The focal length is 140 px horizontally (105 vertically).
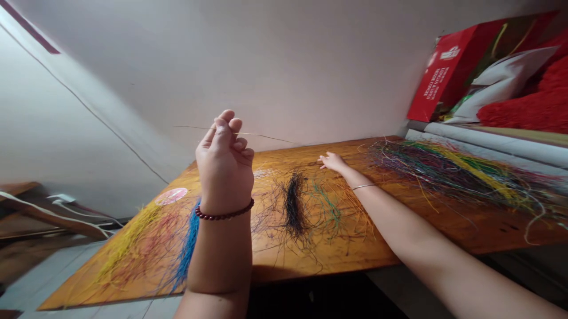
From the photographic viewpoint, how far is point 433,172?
40.9cm

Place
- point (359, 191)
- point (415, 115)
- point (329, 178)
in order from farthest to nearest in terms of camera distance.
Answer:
point (415, 115), point (329, 178), point (359, 191)

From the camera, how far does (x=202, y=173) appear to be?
15.5cm

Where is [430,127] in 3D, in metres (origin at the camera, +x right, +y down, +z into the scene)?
(0.668, -0.207, 0.653)

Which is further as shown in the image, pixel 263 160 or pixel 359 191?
pixel 263 160

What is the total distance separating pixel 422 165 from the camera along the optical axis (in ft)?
1.44

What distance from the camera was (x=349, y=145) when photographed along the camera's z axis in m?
0.77

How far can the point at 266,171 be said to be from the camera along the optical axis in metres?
0.61

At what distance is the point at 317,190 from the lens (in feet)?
1.57

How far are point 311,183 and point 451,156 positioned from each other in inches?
18.38

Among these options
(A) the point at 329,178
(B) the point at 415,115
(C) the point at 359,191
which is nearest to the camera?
(C) the point at 359,191

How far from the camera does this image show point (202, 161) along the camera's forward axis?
16.0 cm

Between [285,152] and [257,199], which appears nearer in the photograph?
[257,199]

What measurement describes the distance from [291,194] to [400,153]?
46.2 centimetres

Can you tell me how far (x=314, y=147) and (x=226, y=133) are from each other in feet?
2.18

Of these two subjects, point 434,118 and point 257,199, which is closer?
point 257,199

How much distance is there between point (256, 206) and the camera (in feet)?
1.46

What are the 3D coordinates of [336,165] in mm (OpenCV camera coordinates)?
(145, 17, 420)

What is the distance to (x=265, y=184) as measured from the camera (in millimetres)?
540

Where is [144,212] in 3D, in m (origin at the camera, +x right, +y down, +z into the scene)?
(-0.476, 0.226, 0.463)

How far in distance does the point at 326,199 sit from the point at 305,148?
436 millimetres

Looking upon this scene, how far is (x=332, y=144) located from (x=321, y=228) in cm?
60.1

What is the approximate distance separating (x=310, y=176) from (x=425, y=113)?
694mm
